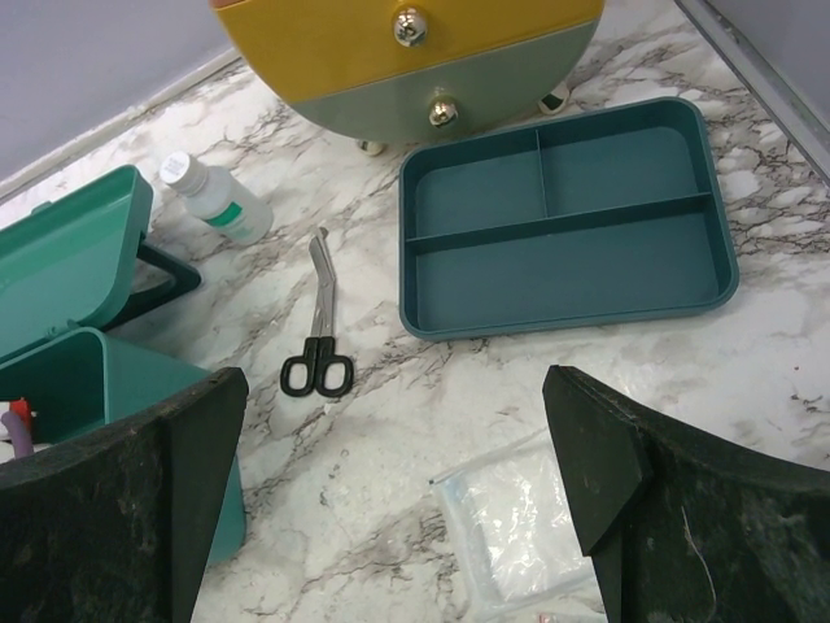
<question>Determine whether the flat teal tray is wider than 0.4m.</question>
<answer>Nope.</answer>
